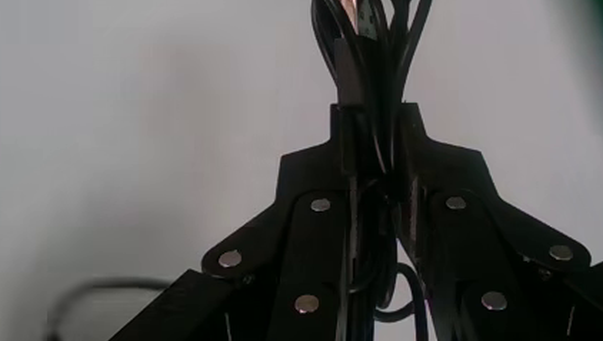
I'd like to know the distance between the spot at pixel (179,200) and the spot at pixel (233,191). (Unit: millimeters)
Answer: 23
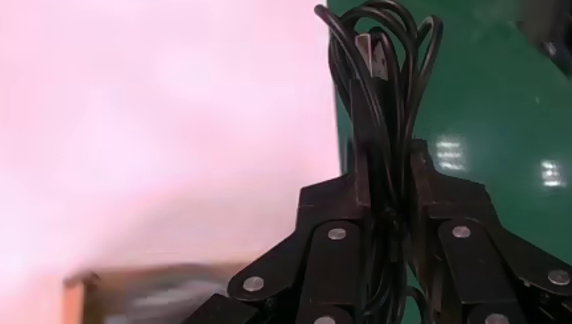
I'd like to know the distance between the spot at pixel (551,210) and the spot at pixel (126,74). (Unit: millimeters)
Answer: 2152
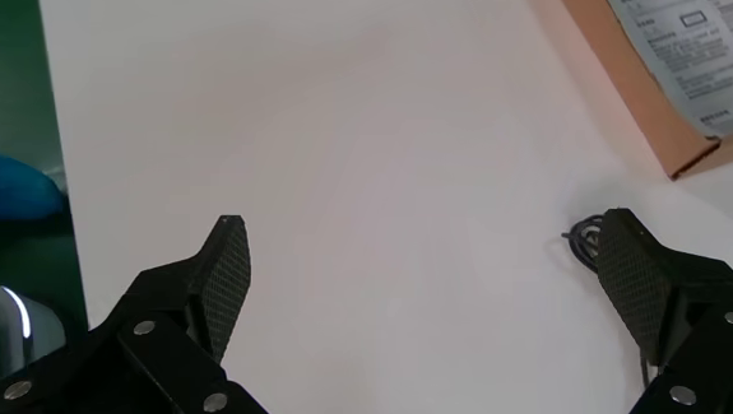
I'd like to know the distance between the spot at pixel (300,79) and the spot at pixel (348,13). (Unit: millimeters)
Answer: 66
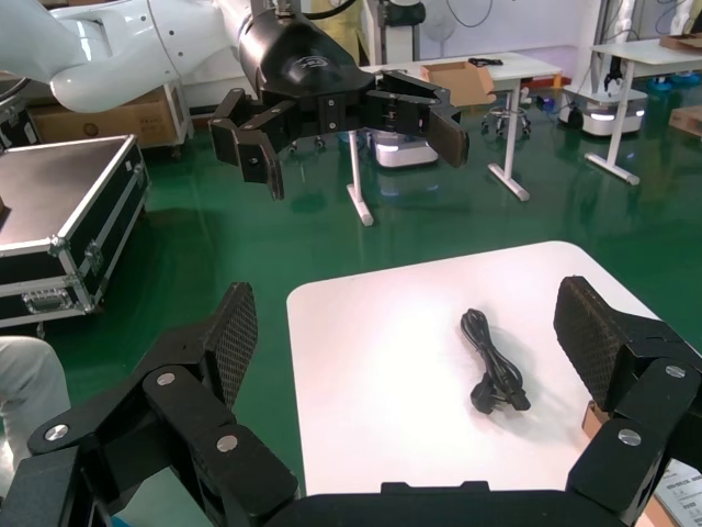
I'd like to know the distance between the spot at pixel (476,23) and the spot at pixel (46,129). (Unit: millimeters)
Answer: 3339
